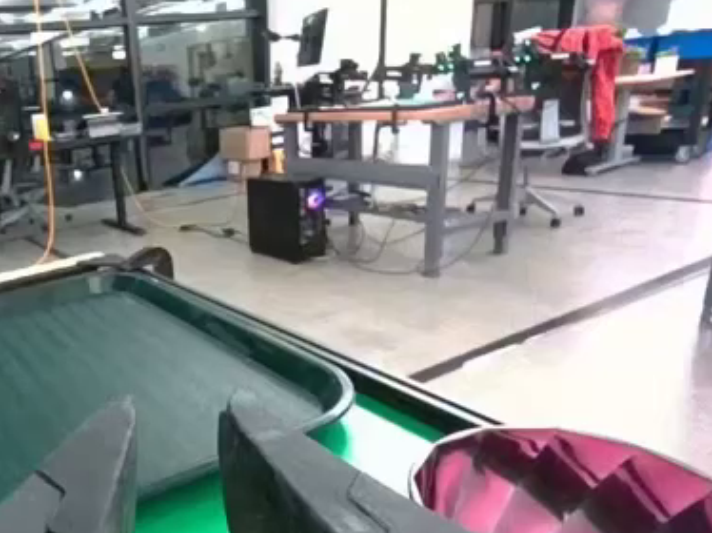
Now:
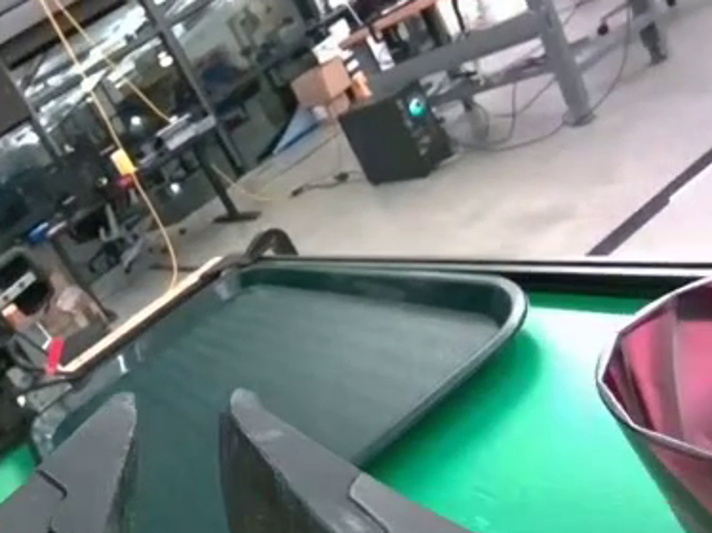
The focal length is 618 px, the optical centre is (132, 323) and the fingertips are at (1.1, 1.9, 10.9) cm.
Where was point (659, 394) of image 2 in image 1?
[444, 507]
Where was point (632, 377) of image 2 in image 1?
[433, 484]
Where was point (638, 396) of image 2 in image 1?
[432, 501]
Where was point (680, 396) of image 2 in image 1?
[455, 515]
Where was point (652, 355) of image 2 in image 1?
[453, 471]
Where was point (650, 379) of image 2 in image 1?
[444, 491]
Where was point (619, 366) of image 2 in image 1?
[428, 469]
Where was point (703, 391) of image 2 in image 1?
[470, 513]
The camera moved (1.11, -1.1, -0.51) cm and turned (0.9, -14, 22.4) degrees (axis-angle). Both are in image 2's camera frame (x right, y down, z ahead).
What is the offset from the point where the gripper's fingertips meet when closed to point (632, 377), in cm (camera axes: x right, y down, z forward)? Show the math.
Same point in image 1: (433, 484)
Lens distortion: too large to triangulate
Depth by eye ≈ 17.3 cm
Right of the camera ≈ 14.2 cm
Down from the camera ≈ 1.5 cm
Offset = (right, down, depth) − fingertips = (14.2, 1.5, 17.3) − (1.1, 1.9, 10.9) = (13.1, -0.4, 6.4) cm
Between the fingers? no
